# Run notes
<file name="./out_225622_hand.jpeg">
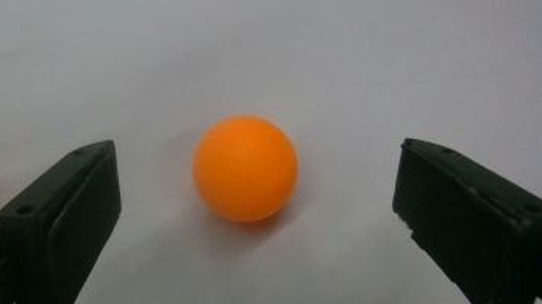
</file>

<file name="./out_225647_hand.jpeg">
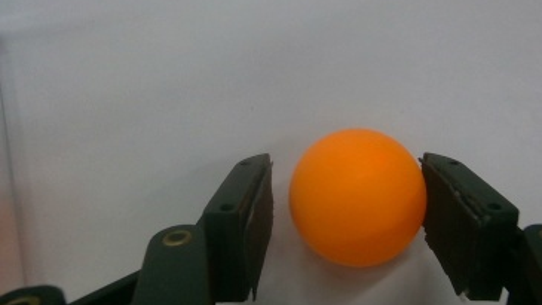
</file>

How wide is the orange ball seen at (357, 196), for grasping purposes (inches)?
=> ~1.3 inches.
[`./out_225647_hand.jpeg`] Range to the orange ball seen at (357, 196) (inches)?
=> ~2.9 inches.
